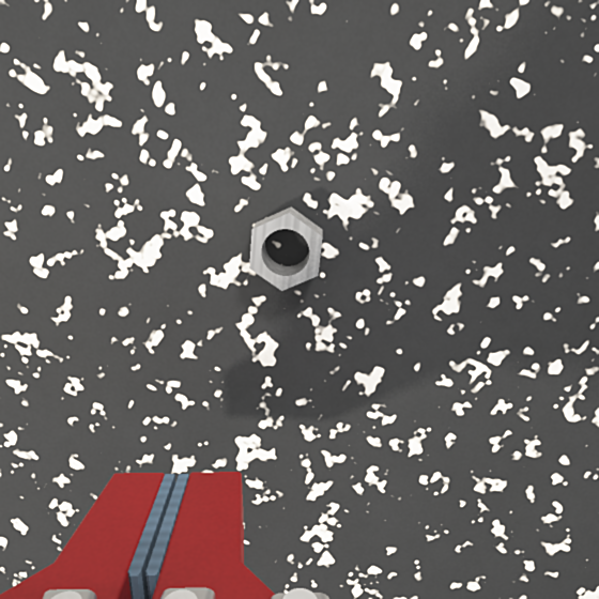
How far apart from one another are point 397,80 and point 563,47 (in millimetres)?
28

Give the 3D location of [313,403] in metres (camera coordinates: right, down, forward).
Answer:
(0.003, 0.023, 0.116)

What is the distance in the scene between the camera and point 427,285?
10.7 centimetres

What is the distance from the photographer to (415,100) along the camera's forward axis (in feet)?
0.314

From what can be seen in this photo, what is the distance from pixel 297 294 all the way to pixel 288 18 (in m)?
0.050

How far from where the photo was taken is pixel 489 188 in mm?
100

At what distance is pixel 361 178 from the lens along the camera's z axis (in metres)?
0.100

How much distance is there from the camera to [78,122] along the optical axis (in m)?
0.099

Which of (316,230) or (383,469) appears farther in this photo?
(383,469)

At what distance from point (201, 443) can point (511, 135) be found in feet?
0.294

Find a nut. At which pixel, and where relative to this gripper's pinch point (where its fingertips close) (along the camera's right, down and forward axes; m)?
[279, 271], offset (0.019, -0.042, 0.002)

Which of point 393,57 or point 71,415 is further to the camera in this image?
point 71,415

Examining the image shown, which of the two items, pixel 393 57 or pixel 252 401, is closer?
pixel 393 57

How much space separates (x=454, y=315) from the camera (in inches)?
4.27

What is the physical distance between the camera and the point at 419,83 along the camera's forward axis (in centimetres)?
9.5

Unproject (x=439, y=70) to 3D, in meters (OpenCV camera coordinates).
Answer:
(0.024, -0.040, 0.094)

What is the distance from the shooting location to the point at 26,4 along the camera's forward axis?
0.093 m

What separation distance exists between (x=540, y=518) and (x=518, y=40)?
0.332 ft
